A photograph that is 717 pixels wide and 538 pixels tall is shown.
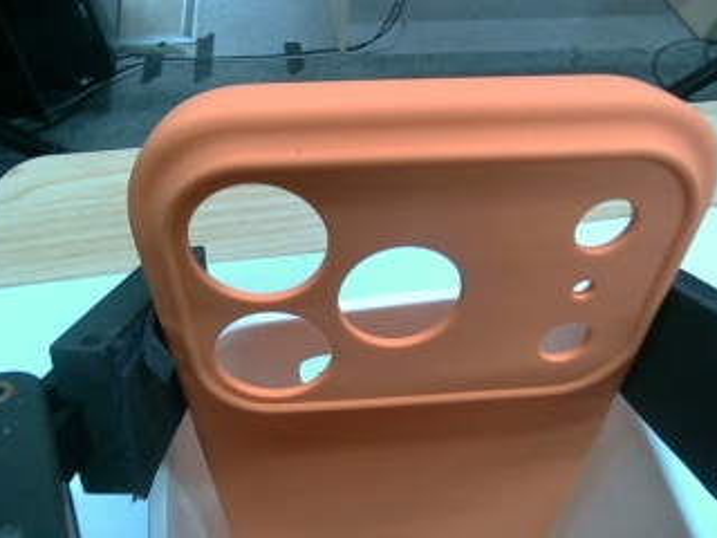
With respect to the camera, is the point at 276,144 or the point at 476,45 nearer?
the point at 276,144

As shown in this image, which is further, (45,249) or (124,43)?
(124,43)

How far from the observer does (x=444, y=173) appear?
0.06m

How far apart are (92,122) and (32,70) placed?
0.17 m

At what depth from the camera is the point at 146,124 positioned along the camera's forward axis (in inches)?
49.42

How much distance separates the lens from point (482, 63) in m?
1.45

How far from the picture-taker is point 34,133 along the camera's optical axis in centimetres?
119.5

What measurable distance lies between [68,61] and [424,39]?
3.301 ft

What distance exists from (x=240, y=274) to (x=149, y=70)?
1403mm

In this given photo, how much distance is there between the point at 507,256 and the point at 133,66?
1.59 m

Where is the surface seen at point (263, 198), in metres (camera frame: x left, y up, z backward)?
(0.054, 0.040, -0.272)

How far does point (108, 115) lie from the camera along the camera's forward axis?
126.4 cm

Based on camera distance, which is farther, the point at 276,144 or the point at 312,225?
the point at 312,225

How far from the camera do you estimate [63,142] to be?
119.8cm

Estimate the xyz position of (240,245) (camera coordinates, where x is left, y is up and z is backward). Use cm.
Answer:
(6.2, 1.2, -25.4)

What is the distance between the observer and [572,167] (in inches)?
2.23

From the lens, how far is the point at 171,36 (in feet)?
4.88

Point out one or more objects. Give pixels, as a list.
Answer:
- orange phone case [413,337]
